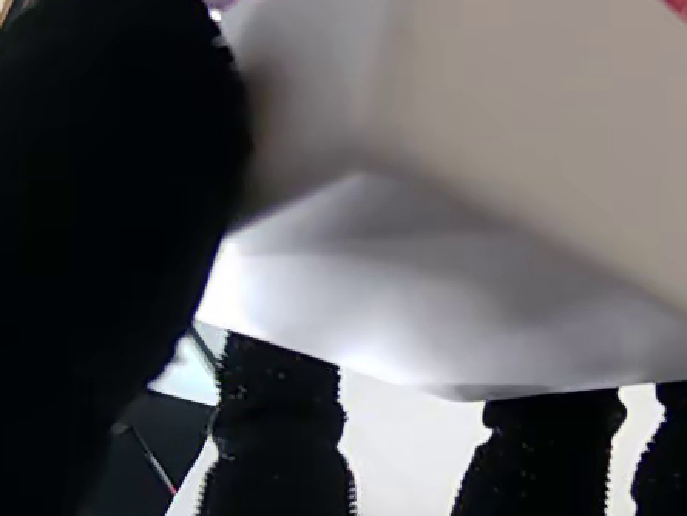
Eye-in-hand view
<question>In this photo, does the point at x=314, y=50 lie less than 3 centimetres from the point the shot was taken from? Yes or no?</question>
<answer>no</answer>
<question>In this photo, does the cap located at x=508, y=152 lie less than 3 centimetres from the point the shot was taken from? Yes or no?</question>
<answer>no</answer>
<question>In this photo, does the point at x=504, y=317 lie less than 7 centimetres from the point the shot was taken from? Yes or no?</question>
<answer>no</answer>
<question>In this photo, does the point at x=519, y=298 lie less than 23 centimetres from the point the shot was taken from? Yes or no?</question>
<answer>yes</answer>
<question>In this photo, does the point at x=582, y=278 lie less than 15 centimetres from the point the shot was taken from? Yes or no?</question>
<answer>yes</answer>
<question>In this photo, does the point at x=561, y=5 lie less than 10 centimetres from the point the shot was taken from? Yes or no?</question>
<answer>yes</answer>
